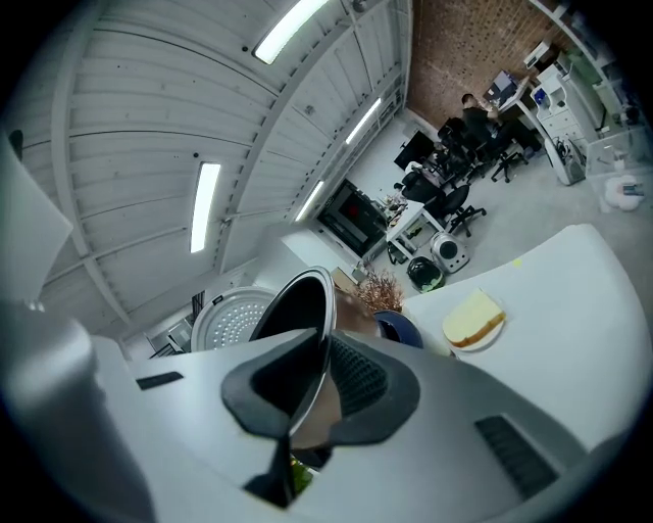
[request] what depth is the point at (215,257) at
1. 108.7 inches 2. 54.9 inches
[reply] 1
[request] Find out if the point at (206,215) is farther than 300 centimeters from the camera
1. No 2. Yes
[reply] 1
